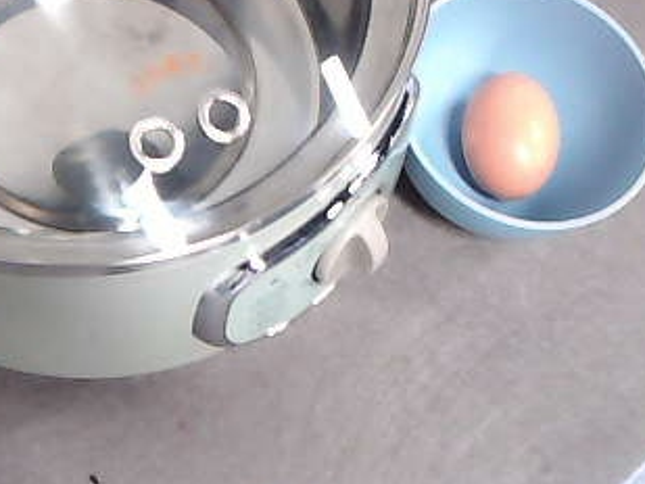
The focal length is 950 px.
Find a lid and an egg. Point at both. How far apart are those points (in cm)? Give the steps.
Lid: at (67, 51), depth ≈ 41.2 cm
Egg: at (512, 124), depth ≈ 42.4 cm
Gap across the image ≈ 19.8 cm
Depth gap = 42.4 - 41.2 = 1.2 cm
Straight-line distance = √(gap across the image² + depth gap²) = √(19.8² + 1.2²) = 19.8 cm
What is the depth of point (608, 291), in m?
0.444
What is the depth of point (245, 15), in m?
0.413
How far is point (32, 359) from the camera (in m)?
0.348
